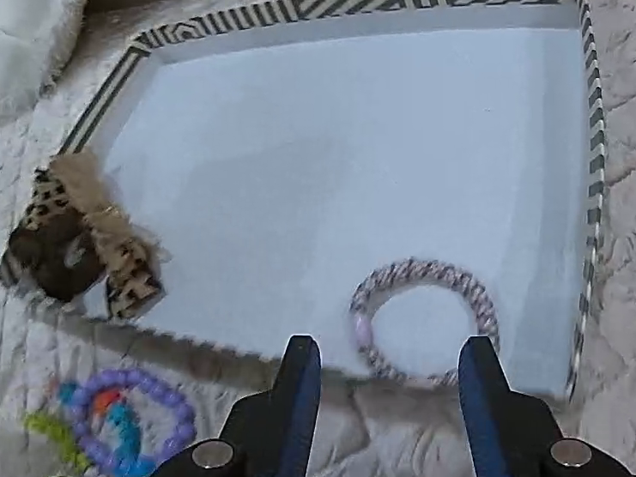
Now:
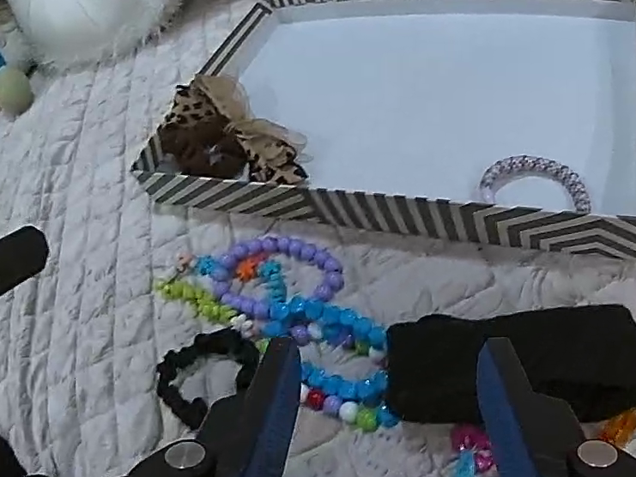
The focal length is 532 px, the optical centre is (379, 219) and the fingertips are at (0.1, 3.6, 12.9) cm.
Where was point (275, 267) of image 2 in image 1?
[124, 411]
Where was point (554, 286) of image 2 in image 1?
[443, 457]
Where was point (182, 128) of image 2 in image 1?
[33, 229]
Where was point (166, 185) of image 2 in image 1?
[26, 296]
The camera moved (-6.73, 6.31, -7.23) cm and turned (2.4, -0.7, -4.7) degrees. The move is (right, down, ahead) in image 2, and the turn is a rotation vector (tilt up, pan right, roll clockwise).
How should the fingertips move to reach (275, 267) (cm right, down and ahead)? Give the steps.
Same point in image 1: (124, 411)
Lens distortion: too large to triangulate
Depth by eye ≈ 28.6 cm
Right of the camera = (x − centre x) × depth / focal length = (275 − 379) × 28.6 / 532 = -5.6 cm
Down from the camera = (y − centre y) × depth / focal length = (267 − 219) × 28.6 / 532 = 2.6 cm
Offset = (right, down, depth) − fingertips = (-5.6, 2.6, 28.6) − (0.1, 3.6, 12.9) = (-5.7, -1.0, 15.7) cm
Between the fingers? no
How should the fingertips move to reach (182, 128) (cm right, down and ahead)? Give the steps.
Same point in image 1: (33, 229)
Lens distortion: too large to triangulate
Depth by eye ≈ 34.0 cm
Right of the camera ≈ -13.4 cm
Down from the camera ≈ -6.2 cm
Offset = (right, down, depth) − fingertips = (-13.4, -6.2, 34.0) − (0.1, 3.6, 12.9) = (-13.5, -9.8, 21.1) cm
Between the fingers? no
